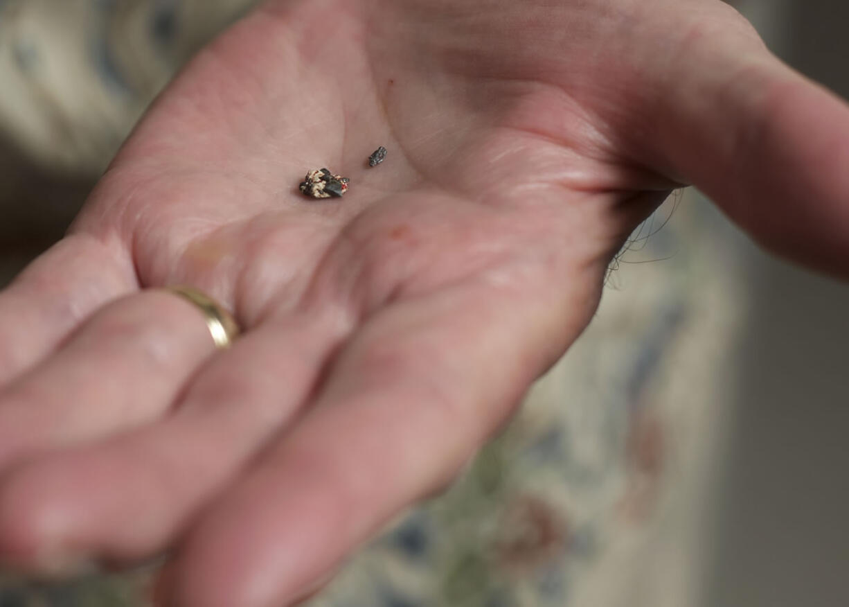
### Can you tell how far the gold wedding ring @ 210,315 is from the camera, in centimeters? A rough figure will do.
About 29 cm.

